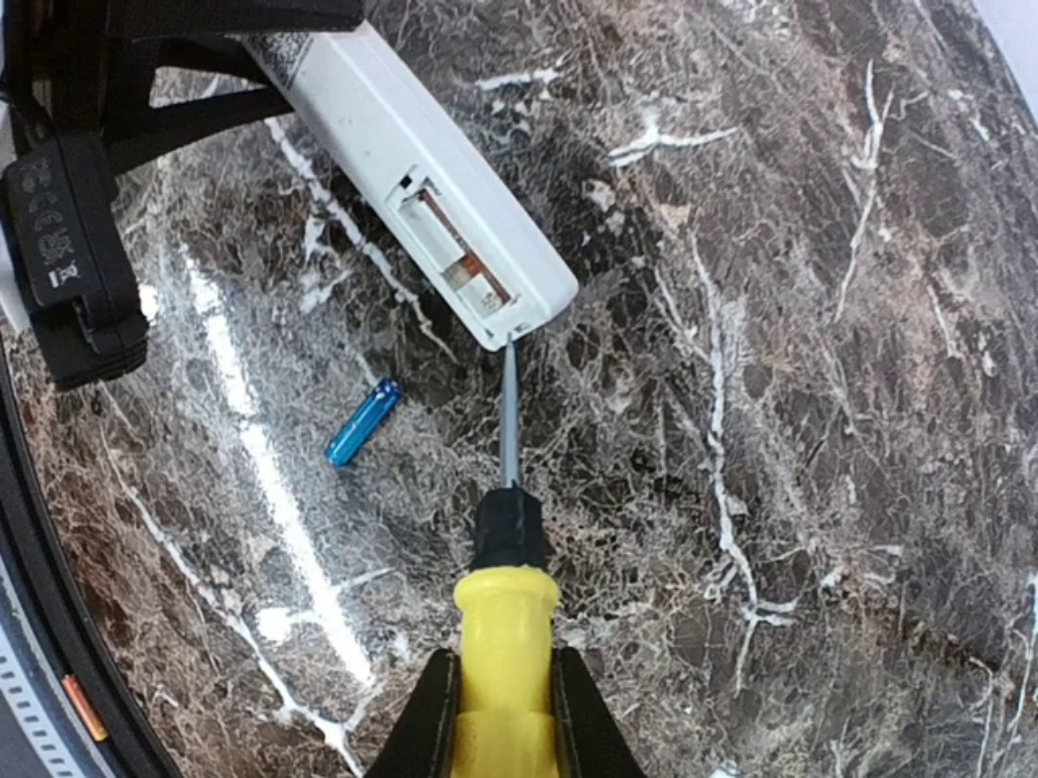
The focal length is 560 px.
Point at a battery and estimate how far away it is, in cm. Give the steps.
Position in the image: (380, 404)
Edges: (332, 462), (397, 383)
Span in the image = sqrt((397 - 332)^2 + (462 - 383)^2) = 102 px
Actual span ≈ 4.4 cm
Distance from the camera = focal length * actual span / span in the image = 560 * 4.4 / 102 = 24.2 cm
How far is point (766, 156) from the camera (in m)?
0.24
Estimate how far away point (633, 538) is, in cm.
23.9
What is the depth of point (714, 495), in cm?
24.0
